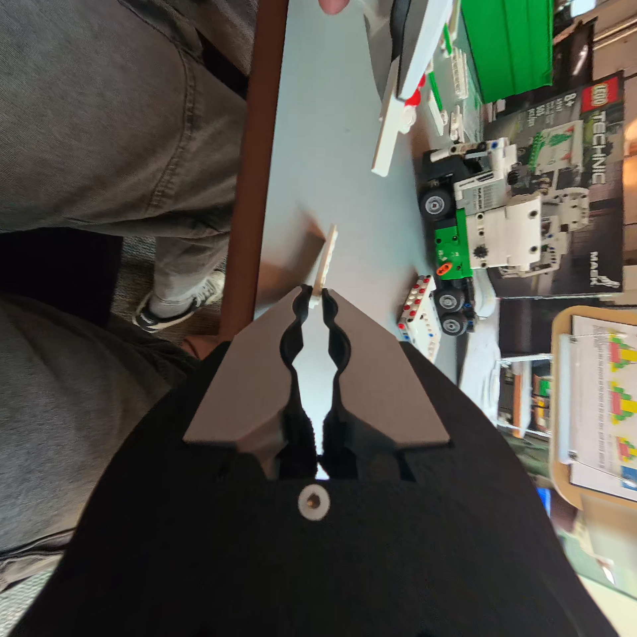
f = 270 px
- the surface at 540,161 depth: 484mm.
- Euclidean the grey table at 344,193–the instruction tray at 603,396: 573mm.
- camera range to the grey table at 344,193: 185mm.
- the instruction tray at 603,396 depth value: 448mm.
- the white studded plate at 325,256 compared to the surface at 46,172, nearer: The white studded plate at 325,256.
